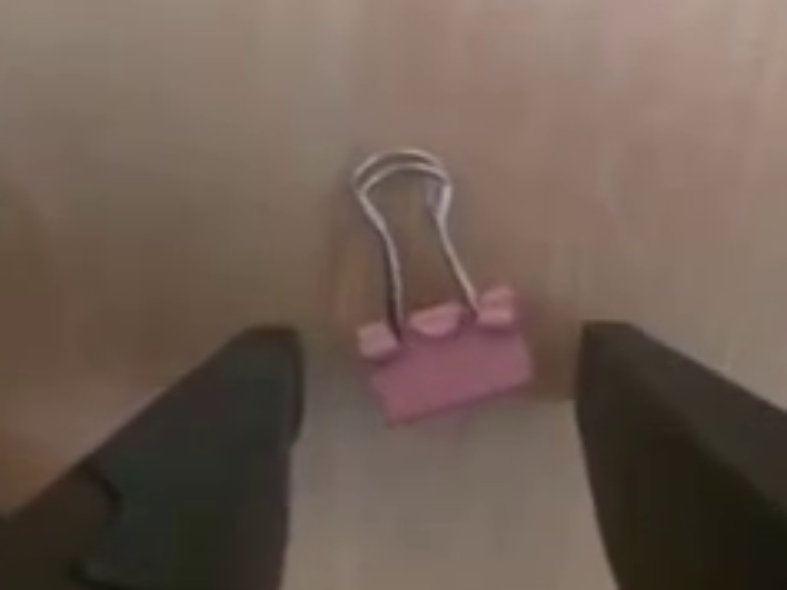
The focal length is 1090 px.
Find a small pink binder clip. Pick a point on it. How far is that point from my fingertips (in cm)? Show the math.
Where the fingertips would meet: at (427, 383), depth ~ 10.9 cm
Small pink binder clip: at (445, 355), depth ~ 10.7 cm
Ahead = object depth - fingertip depth = 10.7 - 10.9 = -0.2 cm
Right of the fingertips ~ 0.2 cm
Down from the fingertips ~ -0.3 cm
Total distance = sqrt(ahead**2 + right**2 + down**2) = sqrt((-0.2)**2 + 0.2**2 + (-0.3)**2) = 0.4 cm
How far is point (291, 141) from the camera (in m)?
0.10
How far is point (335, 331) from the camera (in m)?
0.11
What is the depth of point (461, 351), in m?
0.11
